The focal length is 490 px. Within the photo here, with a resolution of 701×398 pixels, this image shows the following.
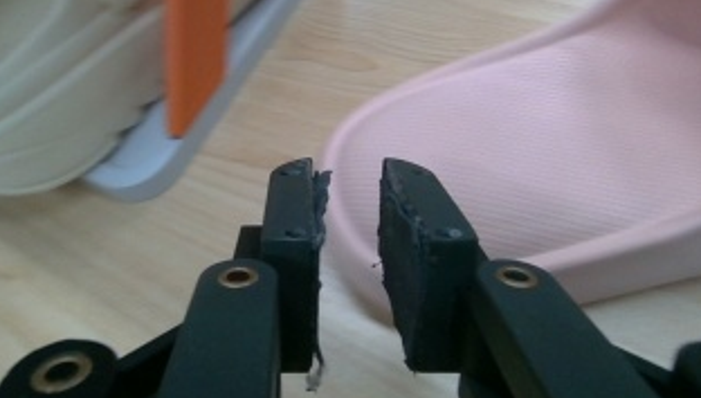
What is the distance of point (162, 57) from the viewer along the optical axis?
20.0cm

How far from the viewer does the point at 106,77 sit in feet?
0.594

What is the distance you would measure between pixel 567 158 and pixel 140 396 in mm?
159

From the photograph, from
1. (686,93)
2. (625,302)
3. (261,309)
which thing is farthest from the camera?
(686,93)

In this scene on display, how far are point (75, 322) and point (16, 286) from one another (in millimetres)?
36

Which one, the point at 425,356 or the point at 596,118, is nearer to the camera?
the point at 425,356

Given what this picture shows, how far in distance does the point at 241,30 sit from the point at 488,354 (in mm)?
197

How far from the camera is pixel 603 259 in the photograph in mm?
147

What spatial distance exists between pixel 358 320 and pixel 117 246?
104 mm

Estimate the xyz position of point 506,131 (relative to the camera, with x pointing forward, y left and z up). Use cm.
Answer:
(18.4, -5.7, 2.5)

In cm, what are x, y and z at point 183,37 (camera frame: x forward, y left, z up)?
(17.9, 6.4, 6.2)

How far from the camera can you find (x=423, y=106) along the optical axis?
189 millimetres

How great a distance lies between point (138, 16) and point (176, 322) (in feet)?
0.394

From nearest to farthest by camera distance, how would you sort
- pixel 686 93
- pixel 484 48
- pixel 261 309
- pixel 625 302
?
pixel 261 309, pixel 625 302, pixel 686 93, pixel 484 48

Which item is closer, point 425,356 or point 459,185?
point 425,356

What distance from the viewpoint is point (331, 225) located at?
154mm

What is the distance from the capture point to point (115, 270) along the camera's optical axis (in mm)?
190

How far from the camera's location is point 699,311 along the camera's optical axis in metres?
0.156

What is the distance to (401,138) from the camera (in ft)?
0.590

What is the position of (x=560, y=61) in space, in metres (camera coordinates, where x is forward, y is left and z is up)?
(0.198, -0.083, 0.054)

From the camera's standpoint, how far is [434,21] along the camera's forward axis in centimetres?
22.6

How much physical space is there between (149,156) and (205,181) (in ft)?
0.084

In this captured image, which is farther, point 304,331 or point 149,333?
point 149,333
